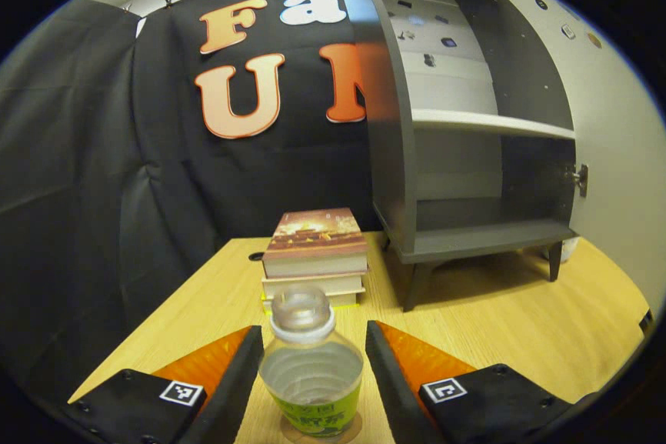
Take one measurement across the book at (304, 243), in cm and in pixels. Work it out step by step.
Actual size: about 17.3 cm
Endpoints: (267, 246), (365, 239)
Apparent size = sqrt((365 - 267)^2 + (246 - 239)^2) = 98 px
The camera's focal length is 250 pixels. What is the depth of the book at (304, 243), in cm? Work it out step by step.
Distance from the camera = focal length * actual size / apparent size = 250 * 17.3 / 98 = 44.1 cm
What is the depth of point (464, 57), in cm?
43.3
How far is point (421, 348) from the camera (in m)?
0.10
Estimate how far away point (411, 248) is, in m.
0.32
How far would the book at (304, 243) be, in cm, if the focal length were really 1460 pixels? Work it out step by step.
Distance from the camera = focal length * actual size / apparent size = 1460 * 17.3 / 98 = 257.7 cm
